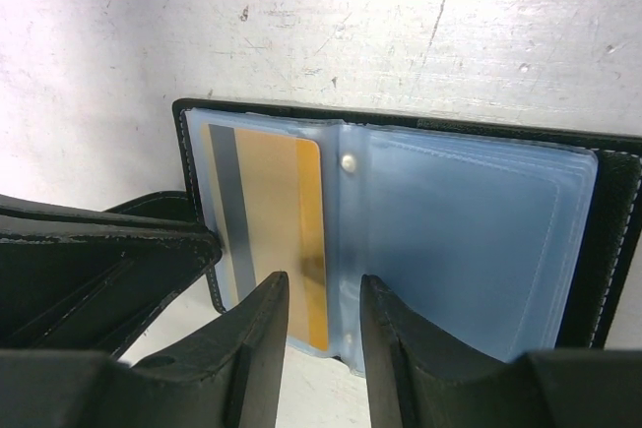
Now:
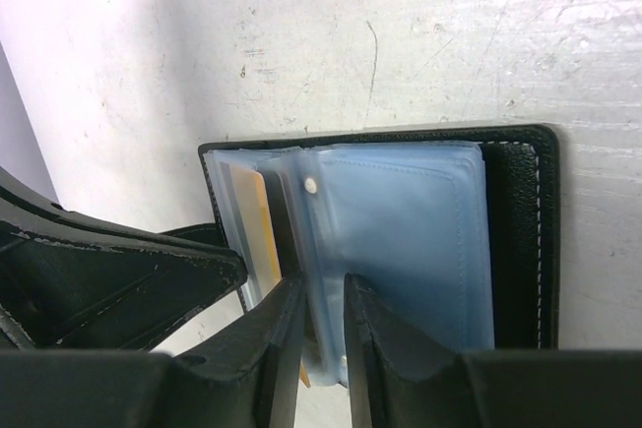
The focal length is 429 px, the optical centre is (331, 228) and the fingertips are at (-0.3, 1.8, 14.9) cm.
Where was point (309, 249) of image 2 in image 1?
[334, 233]
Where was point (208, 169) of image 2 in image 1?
[188, 129]
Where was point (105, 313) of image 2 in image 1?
[71, 315]
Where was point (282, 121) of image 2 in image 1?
[298, 72]
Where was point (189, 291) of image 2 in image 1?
[162, 277]
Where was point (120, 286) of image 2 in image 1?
[83, 282]
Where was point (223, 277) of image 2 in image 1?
[197, 257]
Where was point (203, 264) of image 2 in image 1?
[176, 244]
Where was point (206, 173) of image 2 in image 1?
[182, 133]
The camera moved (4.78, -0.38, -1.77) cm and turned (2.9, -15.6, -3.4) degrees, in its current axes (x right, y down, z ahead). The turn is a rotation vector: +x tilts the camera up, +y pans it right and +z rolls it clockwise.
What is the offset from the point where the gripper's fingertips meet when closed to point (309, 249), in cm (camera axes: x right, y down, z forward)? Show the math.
Same point in image 1: (334, 233)
Lens distortion: small
Without the rotation = (334, 233) rotated by (-2.9, 15.6, 3.4) degrees = (453, 259)
Disparity in x = 453 - 309 = 144 px
Pixels from centre = 453 - 331 = 122 px
Depth = (focal length * move right - pixels from centre * move ahead) / disparity = (429 * 4.78 - 122 * (-1.77)) / 144 = (2050.62 - (-215.94)) / 144 = 2266.56 / 144 = 15.7 cm
Right of the camera = (x - centre x) * depth / focal length = (309 - 331) * 15.7 / 429 = -0.8 cm
Down from the camera = (y - centre y) * depth / focal length = (249 - 228) * 15.7 / 429 = 0.8 cm
From the fingertips = (right, down, depth) - fingertips = (-0.8, 0.8, 15.7) - (-0.3, 1.8, 14.9) = (-0.5, -1.0, 0.8) cm
Would closing now pinch that exact spot? maybe
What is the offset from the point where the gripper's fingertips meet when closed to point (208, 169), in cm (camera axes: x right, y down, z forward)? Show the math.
Same point in image 1: (188, 129)
Lens distortion: small
Without the rotation = (188, 129) rotated by (-2.9, 15.6, 3.4) degrees = (316, 151)
Disparity in x = 316 - 208 = 108 px
Pixels from centre = 316 - 331 = -15 px
Depth = (focal length * move right - pixels from centre * move ahead) / disparity = (429 * 4.78 - (-15) * (-1.77)) / 108 = (2050.62 - 26.55) / 108 = 2024.07 / 108 = 18.7 cm
Right of the camera = (x - centre x) * depth / focal length = (208 - 331) * 18.7 / 429 = -5.4 cm
Down from the camera = (y - centre y) * depth / focal length = (169 - 228) * 18.7 / 429 = -2.6 cm
From the fingertips = (right, down, depth) - fingertips = (-5.4, -2.6, 18.7) - (-0.3, 1.8, 14.9) = (-5.1, -4.4, 3.8) cm
Would closing now pinch that exact spot? no
